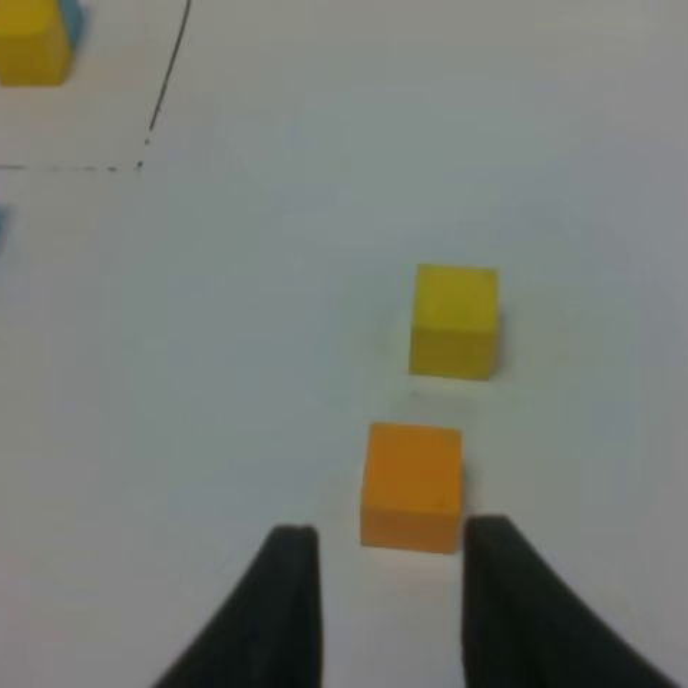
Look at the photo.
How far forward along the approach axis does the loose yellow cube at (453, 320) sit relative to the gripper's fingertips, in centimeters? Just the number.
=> 29
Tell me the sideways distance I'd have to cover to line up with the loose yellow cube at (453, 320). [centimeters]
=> 5 right
